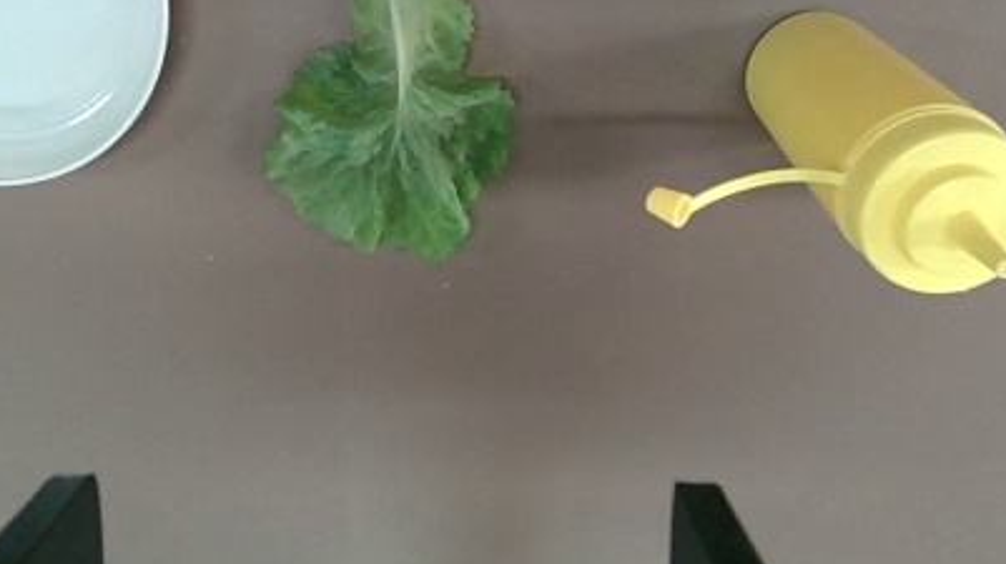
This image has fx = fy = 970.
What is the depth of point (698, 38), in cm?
47.4
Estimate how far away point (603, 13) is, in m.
0.471
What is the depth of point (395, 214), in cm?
50.0
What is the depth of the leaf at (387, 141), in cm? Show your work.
True span ≈ 14.1 cm
Edges: (336, 237), (463, 1)
Apparent span = √((463 − 336)² + (237 − 1)²) = 268 px
Distance = focal length × true span / apparent span = 970 × 14.1 / 268 = 51.0 cm
